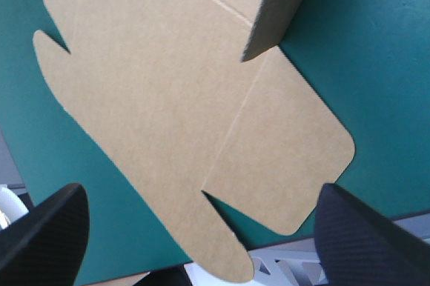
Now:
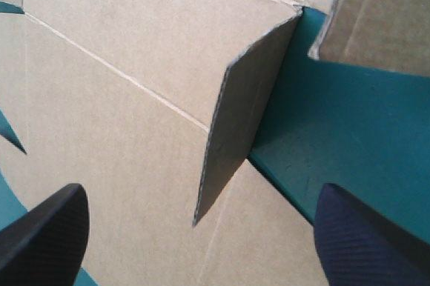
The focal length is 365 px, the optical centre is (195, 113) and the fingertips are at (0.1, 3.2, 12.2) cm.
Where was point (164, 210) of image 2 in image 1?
[196, 98]
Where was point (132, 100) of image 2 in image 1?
out of view
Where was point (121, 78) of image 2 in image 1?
out of view
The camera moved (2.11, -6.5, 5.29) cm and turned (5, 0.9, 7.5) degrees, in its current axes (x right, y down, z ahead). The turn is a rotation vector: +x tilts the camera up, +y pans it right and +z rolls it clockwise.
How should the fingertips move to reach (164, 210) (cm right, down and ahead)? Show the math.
Same point in image 1: (196, 98)
Lens distortion: small
Without the rotation = (196, 98) rotated by (-5, -0.9, -7.5) degrees = (190, 130)
Disparity in y = 130 - 210 = -80 px
Pixels from centre = 130 - 113 = 17 px
Depth = (focal length * move down - pixels from centre * move ahead) / disparity = (365 * (-6.5) - 17 * 5.29) / (-80) = (-2372.5 - 89.93) / (-80) = -2462.43 / (-80) = 30.8 cm
Right of the camera = (x - centre x) * depth / focal length = (164 - 195) * 30.8 / 365 = -2.6 cm
Down from the camera = (y - centre y) * depth / focal length = (210 - 113) * 30.8 / 365 = 8.2 cm
Offset = (right, down, depth) - fingertips = (-2.6, 8.2, 30.8) - (0.1, 3.2, 12.2) = (-2.7, 5.0, 18.6) cm
Is that point where the fingertips would close? no
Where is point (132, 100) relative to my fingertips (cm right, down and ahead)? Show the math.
Same point in image 1: out of view, so can't triangulate
Estimated depth: about 30.2 cm
Right of the camera = (x - centre x) * depth / focal length = (132 - 195) * 30.2 / 365 = -5.2 cm
Down from the camera = (y - centre y) * depth / focal length = (100 - 113) * 30.2 / 365 = -1.1 cm
Offset = (right, down, depth) - fingertips = (-5.2, -1.1, 30.2) - (0.1, 3.2, 12.2) = (-5.3, -4.3, 18.0) cm
Is that point where the fingertips would close? no
